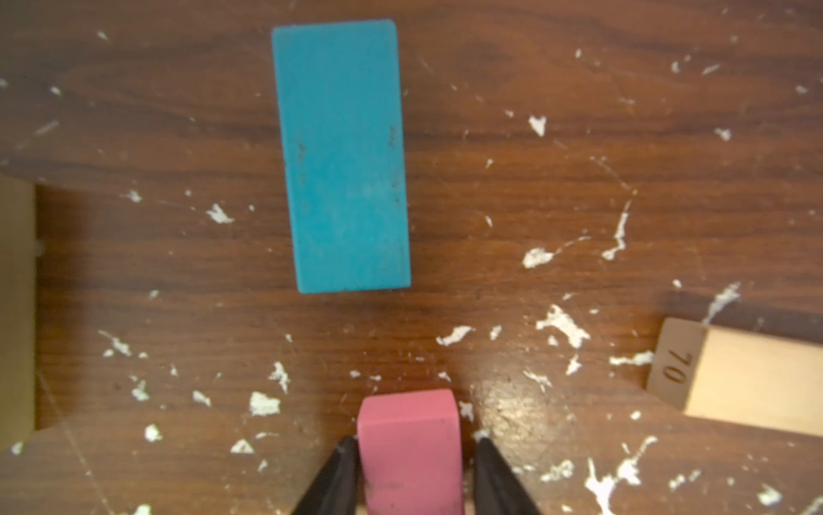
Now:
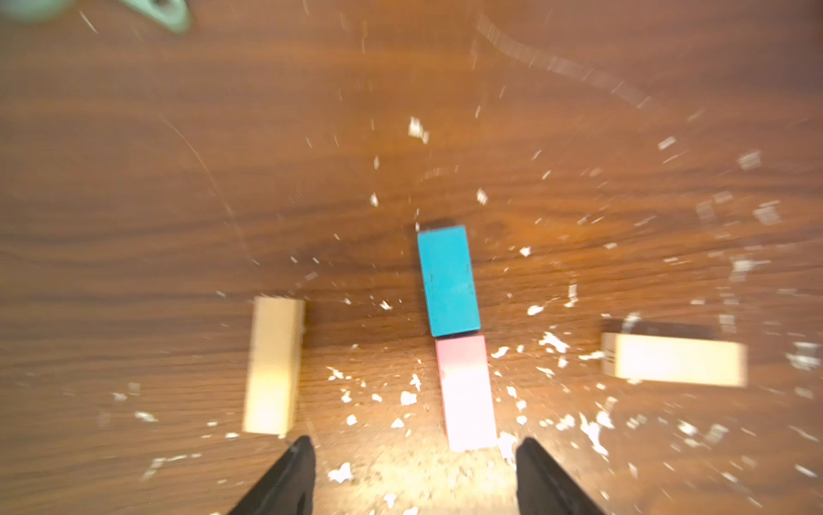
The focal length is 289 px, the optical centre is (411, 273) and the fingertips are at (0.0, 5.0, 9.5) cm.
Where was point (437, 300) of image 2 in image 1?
[314, 210]
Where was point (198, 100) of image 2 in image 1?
out of view
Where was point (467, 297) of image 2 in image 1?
[385, 212]
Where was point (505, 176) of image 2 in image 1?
out of view
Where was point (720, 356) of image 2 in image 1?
out of view
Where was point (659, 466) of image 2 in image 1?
out of view
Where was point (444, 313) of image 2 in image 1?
[328, 242]
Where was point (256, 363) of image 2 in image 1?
out of view
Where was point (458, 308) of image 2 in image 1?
[364, 235]
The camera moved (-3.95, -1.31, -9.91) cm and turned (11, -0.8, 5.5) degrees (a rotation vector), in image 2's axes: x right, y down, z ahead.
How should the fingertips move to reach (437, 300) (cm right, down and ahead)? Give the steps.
Same point in image 1: (314, 210)
Lens distortion: small
Corrected for the turn = (314, 210) rotated by (-11, 0.8, -5.5) degrees = (318, 276)
Parallax in x = 318 - 437 = -119 px
Pixels from centre = 318 - 411 = -93 px
Depth = (focal length × move right - pixels from centre × move ahead) / parallax = (289 × (-3.95) - (-93) × (-9.91)) / (-119) = (-1141.55 - 921.63) / (-119) = -2063.18 / (-119) = 17.3 cm
Right of the camera = (x - centre x) × depth / focal length = (437 - 411) × 17.3 / 289 = 1.6 cm
Down from the camera = (y - centre y) × depth / focal length = (300 - 273) × 17.3 / 289 = 1.6 cm
Offset = (right, down, depth) - fingertips = (1.6, 1.6, 17.3) - (0.0, 5.0, 9.5) = (1.6, -3.4, 7.8) cm
Between the fingers? no
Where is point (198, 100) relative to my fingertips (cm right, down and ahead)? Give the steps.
Same point in image 1: out of view, so can't triangulate
Depth by eye ≈ 19.3 cm
Right of the camera ≈ -14.2 cm
Down from the camera ≈ -10.9 cm
Offset = (right, down, depth) - fingertips = (-14.2, -10.9, 19.3) - (0.0, 5.0, 9.5) = (-14.2, -15.9, 9.8) cm
Between the fingers? no
